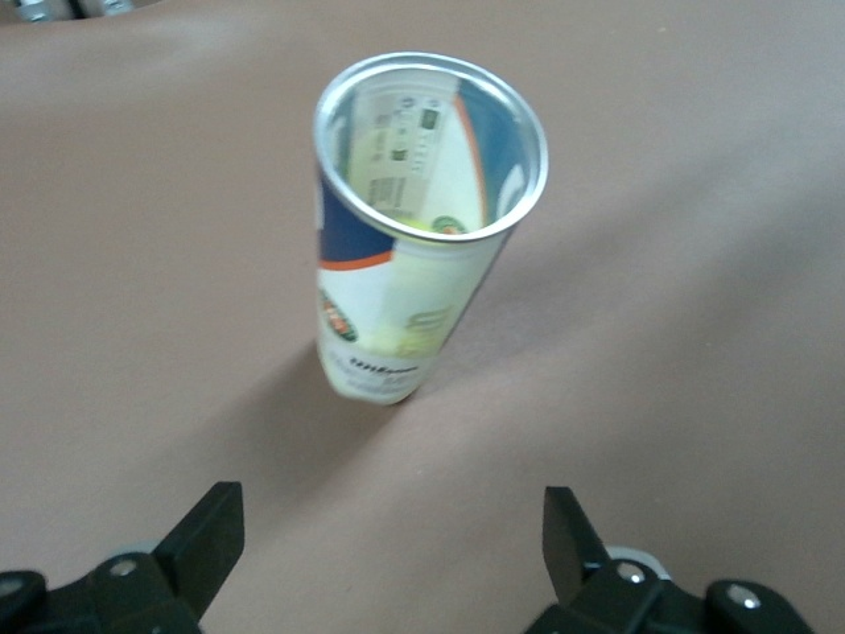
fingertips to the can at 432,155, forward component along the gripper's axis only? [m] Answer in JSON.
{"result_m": 0.087}

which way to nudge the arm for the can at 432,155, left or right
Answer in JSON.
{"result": "right"}

